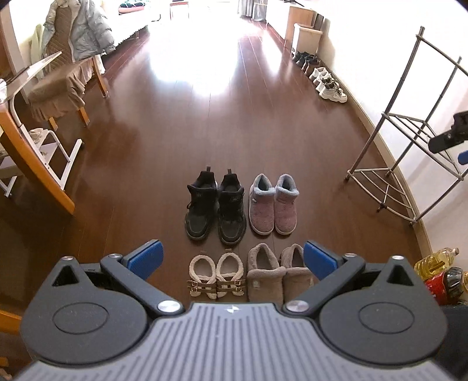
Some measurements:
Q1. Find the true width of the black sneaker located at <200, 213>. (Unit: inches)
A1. 3.9 inches

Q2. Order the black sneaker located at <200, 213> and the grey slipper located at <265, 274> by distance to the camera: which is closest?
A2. The grey slipper

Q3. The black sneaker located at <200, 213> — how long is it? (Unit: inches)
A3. 10.9 inches

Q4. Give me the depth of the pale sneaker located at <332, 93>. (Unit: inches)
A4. 59.1 inches

